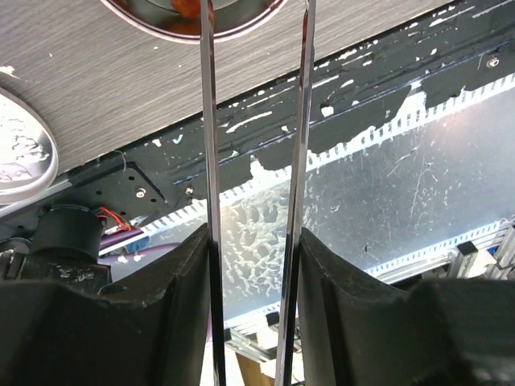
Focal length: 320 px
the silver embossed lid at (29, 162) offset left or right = Left by 216 millimeters
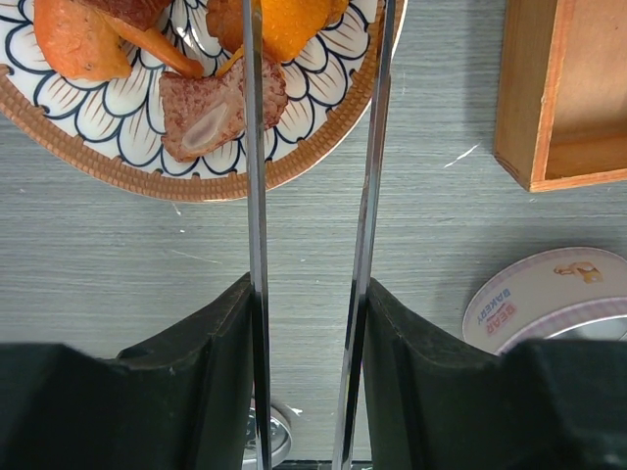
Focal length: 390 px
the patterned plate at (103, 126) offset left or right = Left by 111 millimeters
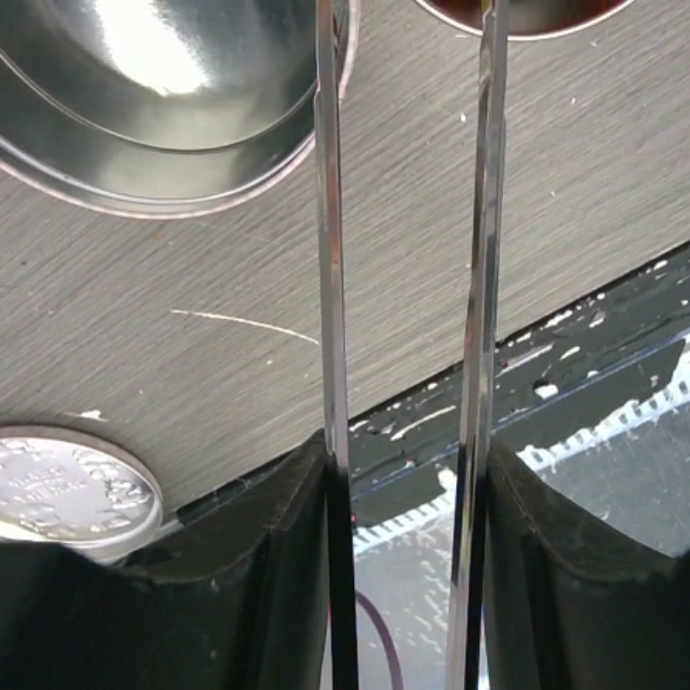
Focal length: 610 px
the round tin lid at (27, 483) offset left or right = Left by 247 millimeters
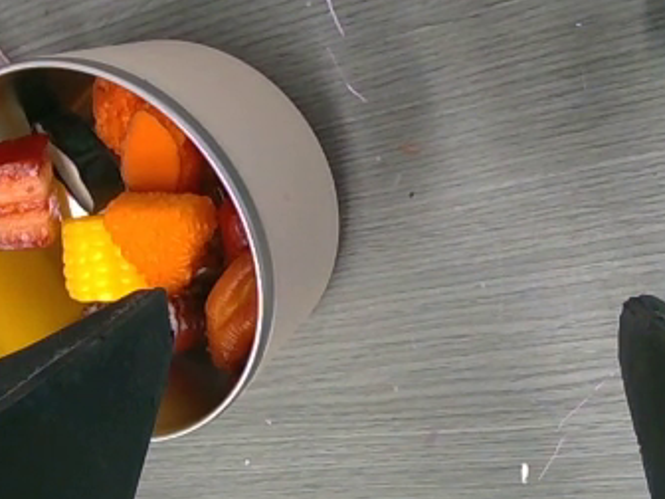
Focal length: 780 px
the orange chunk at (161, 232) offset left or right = Left by 71 millimeters
